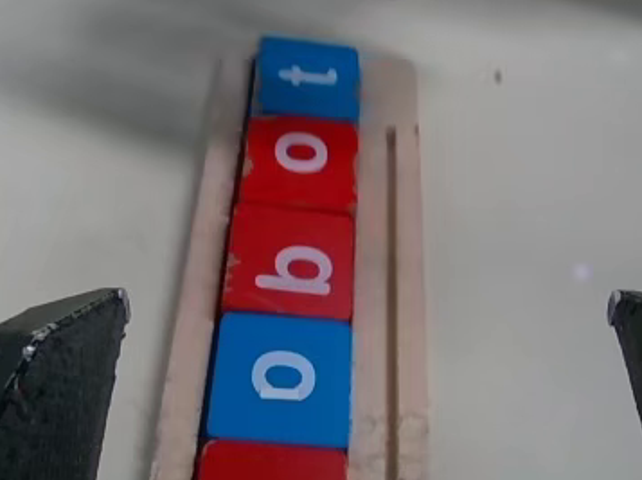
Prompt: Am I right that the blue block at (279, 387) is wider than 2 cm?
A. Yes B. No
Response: A

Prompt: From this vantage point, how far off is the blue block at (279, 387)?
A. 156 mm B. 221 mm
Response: A

